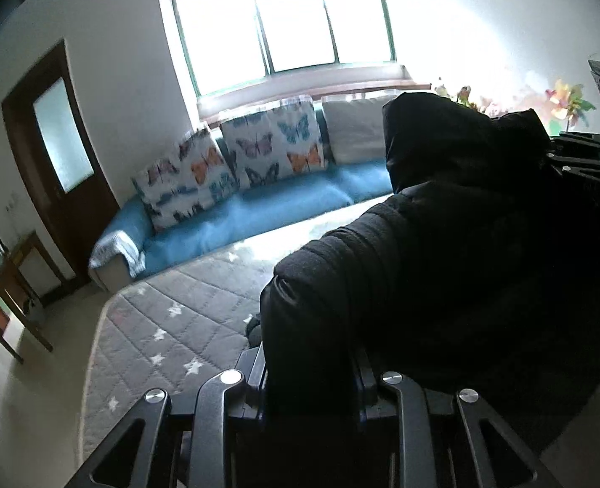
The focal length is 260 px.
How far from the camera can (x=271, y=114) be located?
1382mm

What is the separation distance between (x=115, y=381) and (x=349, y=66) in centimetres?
254.7

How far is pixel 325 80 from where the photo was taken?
6.328 ft

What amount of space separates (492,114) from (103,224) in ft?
10.037

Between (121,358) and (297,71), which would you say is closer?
(121,358)

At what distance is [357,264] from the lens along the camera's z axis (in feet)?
0.344

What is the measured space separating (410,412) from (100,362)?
51.6cm

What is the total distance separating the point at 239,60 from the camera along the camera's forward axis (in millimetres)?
1727

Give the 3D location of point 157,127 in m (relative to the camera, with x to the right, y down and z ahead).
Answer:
(-0.872, -0.719, 1.306)

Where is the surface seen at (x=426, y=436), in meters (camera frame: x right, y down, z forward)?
(0.031, 0.048, 0.046)

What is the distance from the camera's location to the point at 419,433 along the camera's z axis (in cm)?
4.8

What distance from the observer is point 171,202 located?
1472mm

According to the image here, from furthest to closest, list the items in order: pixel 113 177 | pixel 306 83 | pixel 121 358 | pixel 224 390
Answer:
pixel 306 83, pixel 113 177, pixel 121 358, pixel 224 390

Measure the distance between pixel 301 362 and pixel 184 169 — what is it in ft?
5.239

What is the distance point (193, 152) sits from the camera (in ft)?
4.583

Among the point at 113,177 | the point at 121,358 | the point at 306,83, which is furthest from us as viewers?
the point at 306,83

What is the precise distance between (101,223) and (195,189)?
3.215 ft

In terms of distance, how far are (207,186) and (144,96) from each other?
72.8 cm

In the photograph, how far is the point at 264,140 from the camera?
1.443 meters

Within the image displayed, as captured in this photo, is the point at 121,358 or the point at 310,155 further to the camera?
the point at 310,155

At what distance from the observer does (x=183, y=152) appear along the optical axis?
4.547 feet

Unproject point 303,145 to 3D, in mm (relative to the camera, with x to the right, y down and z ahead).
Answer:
(17, -589, 1485)
